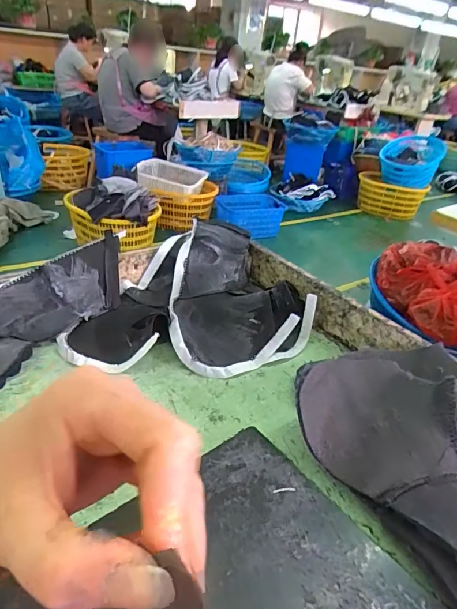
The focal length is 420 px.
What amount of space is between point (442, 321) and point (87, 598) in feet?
5.06

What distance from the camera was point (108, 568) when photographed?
110 millimetres

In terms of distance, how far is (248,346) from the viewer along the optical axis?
0.63 metres

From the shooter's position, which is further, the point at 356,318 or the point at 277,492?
the point at 356,318

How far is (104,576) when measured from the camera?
10.9 centimetres

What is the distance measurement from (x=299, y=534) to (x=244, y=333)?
30.8 cm

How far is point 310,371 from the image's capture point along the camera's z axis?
49.2 centimetres

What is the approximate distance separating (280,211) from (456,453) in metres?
2.43

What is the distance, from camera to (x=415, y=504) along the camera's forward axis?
40.0 cm

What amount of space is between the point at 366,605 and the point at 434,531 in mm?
91

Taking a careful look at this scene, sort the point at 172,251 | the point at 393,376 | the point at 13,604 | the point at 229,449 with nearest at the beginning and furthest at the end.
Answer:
the point at 13,604 → the point at 229,449 → the point at 393,376 → the point at 172,251

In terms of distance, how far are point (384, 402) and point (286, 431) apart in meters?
0.12

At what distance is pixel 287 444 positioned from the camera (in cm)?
51.0

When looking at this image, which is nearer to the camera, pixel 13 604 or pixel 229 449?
pixel 13 604

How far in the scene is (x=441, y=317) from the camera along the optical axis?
56.73 inches

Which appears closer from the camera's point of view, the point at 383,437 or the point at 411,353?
the point at 383,437

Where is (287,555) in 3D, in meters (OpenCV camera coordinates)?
(0.052, 0.221, 0.370)

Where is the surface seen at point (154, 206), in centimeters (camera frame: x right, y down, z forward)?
(-41.2, -54.8, 235.5)

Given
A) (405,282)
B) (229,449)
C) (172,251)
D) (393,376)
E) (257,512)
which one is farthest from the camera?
(405,282)

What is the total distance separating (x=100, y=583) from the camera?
4.28 inches

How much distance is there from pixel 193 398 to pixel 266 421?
0.10m

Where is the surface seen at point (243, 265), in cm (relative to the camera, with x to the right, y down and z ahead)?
(2.9, -7.3, 78.4)

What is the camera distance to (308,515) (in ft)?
1.32
